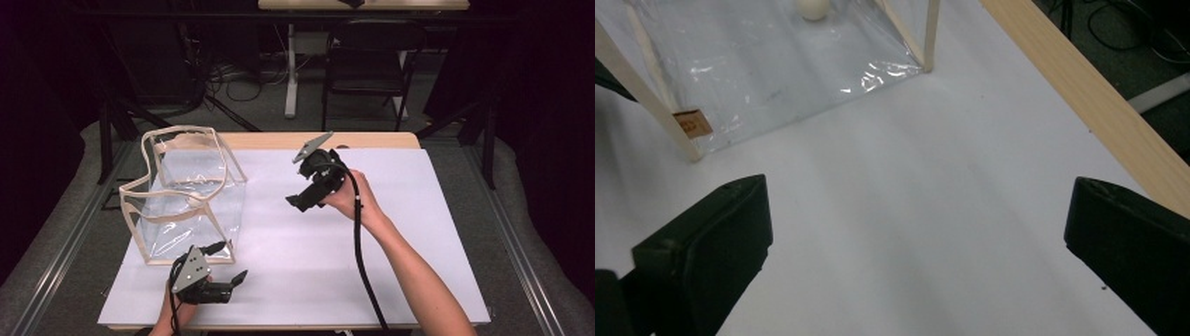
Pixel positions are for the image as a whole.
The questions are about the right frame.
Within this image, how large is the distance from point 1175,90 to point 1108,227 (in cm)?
158.9

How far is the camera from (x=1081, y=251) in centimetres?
8.4

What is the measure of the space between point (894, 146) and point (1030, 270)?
0.526 feet

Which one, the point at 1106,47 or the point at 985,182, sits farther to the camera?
the point at 1106,47

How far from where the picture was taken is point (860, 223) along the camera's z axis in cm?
25.6

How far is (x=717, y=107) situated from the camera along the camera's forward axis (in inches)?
11.32

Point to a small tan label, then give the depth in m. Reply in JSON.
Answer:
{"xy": [692, 125], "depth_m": 0.230}

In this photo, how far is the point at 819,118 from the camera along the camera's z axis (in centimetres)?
29.4

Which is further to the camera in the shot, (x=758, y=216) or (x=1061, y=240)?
(x=1061, y=240)

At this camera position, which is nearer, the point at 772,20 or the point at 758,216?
the point at 758,216

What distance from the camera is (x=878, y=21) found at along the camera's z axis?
35.4cm

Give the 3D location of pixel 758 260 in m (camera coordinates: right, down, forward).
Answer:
(-0.035, 0.024, 0.079)

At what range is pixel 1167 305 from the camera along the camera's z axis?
0.063 meters

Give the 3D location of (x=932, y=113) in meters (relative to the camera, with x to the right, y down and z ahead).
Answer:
(0.041, -0.054, 0.310)

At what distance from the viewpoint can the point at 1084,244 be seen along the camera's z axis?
8.2 centimetres

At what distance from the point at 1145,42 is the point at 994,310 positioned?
1648 mm

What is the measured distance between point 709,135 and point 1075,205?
291 millimetres

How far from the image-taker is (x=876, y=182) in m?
0.273
